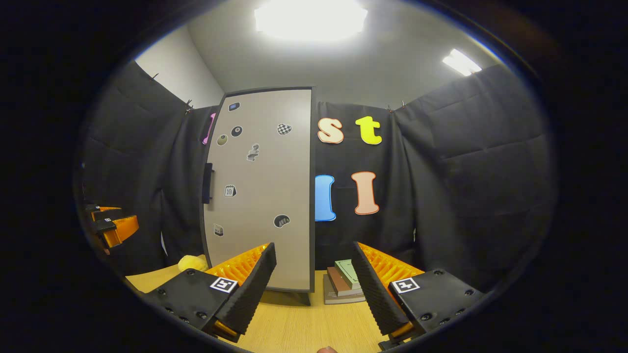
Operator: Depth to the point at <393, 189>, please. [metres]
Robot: The depth is 0.90m.
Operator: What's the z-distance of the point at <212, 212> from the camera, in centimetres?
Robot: Around 42cm.
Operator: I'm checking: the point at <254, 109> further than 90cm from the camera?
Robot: no
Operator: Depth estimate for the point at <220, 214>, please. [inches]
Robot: Somewhere near 16in.
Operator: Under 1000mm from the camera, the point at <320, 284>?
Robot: yes
